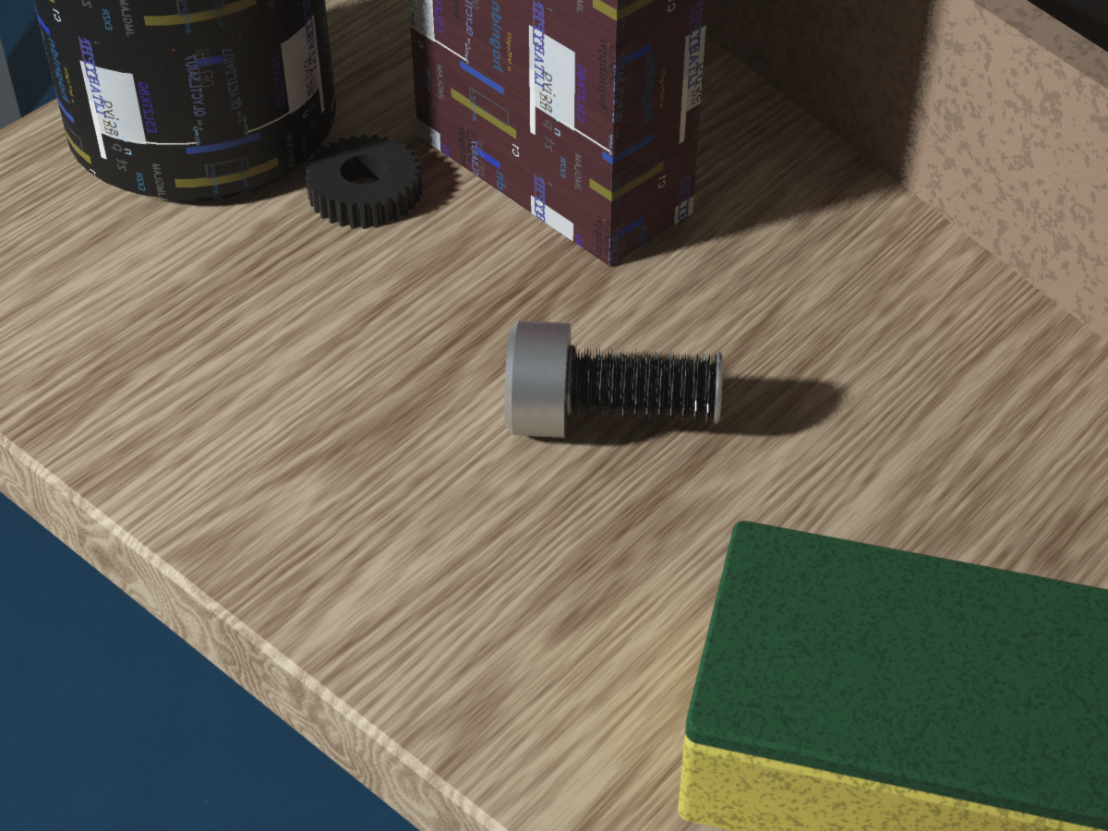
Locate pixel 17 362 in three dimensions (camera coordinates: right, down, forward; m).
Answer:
(-0.153, -0.015, 0.517)

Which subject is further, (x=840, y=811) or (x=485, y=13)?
(x=485, y=13)

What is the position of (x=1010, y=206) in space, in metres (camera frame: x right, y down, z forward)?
(0.134, -0.061, 0.534)

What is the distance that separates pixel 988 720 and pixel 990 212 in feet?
0.670

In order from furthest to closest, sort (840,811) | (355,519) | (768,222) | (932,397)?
(768,222), (932,397), (355,519), (840,811)

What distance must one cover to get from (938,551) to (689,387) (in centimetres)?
7.8

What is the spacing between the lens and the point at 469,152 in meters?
0.571

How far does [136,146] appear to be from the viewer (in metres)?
0.546

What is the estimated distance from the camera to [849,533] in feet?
1.551

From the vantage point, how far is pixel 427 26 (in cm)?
55.3

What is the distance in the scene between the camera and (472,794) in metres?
0.418

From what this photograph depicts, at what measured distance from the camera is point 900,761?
0.379 meters

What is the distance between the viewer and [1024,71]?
0.506 meters

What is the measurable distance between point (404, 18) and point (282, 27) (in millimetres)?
111

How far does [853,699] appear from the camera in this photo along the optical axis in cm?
39.0

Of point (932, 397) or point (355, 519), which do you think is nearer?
point (355, 519)

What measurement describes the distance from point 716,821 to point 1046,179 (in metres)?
0.218

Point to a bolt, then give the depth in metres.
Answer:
[602,383], 0.483 metres
